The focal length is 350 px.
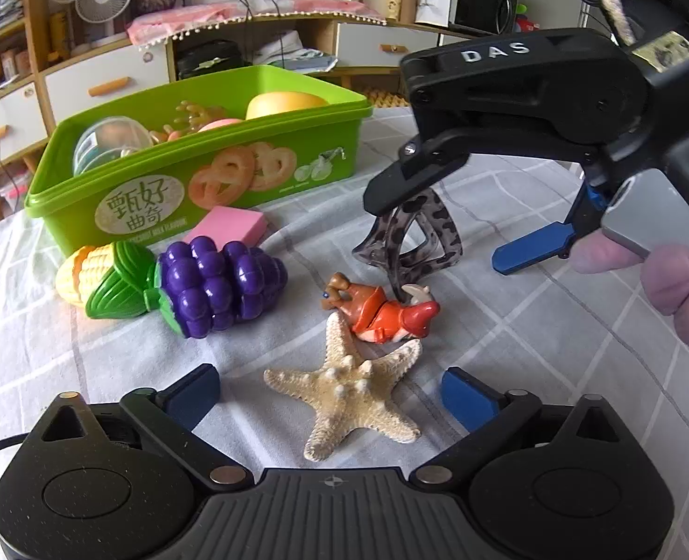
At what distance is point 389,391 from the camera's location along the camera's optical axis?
5.55 inches

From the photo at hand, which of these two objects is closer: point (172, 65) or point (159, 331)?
point (159, 331)

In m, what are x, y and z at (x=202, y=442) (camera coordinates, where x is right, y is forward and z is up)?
(-0.032, 0.069, -0.037)

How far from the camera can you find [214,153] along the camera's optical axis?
194 mm

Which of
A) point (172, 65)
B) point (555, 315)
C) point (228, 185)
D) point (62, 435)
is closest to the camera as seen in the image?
point (62, 435)

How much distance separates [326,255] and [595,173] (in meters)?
0.149

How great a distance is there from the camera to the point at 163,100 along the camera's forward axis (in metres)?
0.302

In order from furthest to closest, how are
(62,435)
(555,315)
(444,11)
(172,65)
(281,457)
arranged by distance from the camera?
(444,11) → (172,65) → (555,315) → (281,457) → (62,435)

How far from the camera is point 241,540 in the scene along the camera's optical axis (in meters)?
0.041

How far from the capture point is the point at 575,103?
0.270 feet

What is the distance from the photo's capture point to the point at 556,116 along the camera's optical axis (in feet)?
0.290

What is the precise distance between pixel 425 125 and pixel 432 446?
122 mm

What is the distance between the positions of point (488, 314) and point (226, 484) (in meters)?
0.166

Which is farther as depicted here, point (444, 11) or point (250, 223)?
point (444, 11)

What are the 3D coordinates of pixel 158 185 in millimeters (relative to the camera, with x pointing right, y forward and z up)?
(-111, 185, 58)

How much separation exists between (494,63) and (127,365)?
194 mm

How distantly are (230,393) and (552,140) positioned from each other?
16.4 centimetres

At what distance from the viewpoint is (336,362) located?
0.146m

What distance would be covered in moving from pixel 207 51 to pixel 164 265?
3.126ft

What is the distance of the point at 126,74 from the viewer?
2.275ft

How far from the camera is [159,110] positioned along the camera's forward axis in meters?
0.305

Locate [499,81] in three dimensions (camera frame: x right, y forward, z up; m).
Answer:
(0.046, 0.083, 0.058)

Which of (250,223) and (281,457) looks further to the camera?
(250,223)
